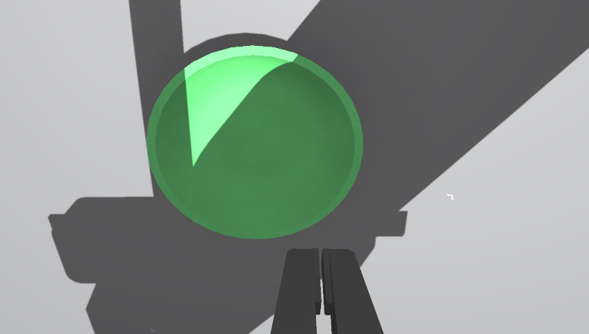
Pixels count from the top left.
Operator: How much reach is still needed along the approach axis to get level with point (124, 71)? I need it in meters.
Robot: 0.067 meters
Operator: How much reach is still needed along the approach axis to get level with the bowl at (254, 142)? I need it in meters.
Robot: 0.060 meters
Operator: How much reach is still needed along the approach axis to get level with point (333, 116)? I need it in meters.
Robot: 0.056 meters
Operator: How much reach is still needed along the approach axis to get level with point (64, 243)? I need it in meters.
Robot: 0.050 meters
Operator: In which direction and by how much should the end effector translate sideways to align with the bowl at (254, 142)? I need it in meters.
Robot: Left: 0.023 meters
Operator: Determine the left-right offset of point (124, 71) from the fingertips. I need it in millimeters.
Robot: Left: 69 millimeters
